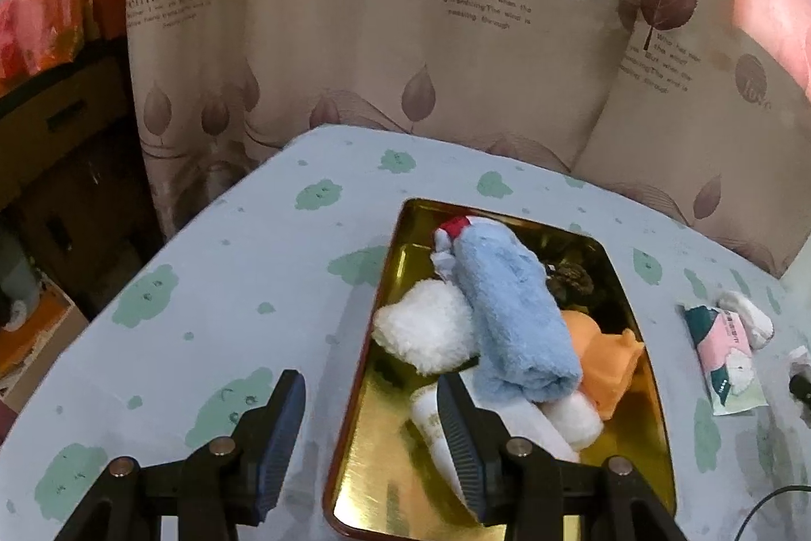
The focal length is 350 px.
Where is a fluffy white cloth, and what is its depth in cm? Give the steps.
Location: (428, 329)
Edges: (393, 355), (468, 303)
Size in the image = √((468 − 393)² + (355 − 303)²) = 91 px
Physical size ≈ 5.2 cm
Depth = focal length × physical size / size in the image = 350 × 5.2 / 91 = 20.0 cm
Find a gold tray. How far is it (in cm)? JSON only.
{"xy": [387, 495], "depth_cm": 15.7}
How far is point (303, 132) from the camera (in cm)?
55.9
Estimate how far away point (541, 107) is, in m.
0.403
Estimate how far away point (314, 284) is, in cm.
26.3
